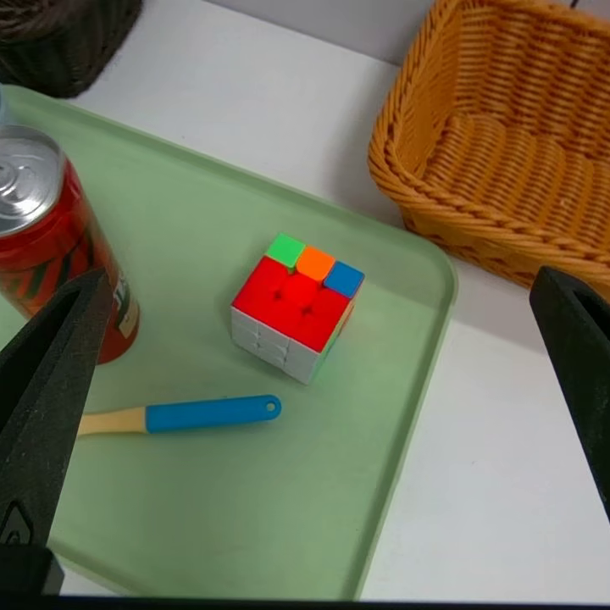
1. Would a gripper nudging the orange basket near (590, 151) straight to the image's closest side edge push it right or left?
Right
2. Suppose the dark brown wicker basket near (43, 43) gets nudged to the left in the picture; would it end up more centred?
No
